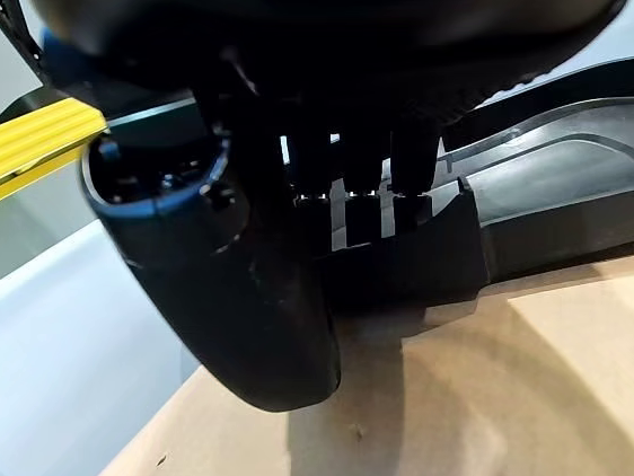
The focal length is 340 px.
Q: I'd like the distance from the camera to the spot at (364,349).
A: About 13.1 cm.
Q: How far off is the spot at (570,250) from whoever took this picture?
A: Roughly 11.8 cm.
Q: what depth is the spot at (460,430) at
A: 9.7 cm or so.
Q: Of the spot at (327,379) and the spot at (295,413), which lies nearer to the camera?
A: That would be the spot at (327,379).
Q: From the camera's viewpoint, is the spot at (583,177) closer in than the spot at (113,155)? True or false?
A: false
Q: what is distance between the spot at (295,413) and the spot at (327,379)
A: About 5.0 cm, straight-line.
